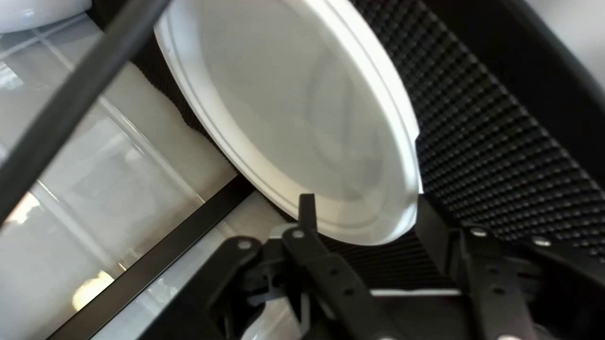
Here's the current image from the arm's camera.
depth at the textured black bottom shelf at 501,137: 139 millimetres
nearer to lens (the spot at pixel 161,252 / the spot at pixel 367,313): The spot at pixel 367,313
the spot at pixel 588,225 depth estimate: 138 millimetres
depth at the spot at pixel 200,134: 402 millimetres
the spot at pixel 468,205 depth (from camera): 178 millimetres
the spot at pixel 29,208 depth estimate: 335 millimetres
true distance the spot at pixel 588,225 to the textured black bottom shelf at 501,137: 49 millimetres
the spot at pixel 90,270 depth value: 339 millimetres
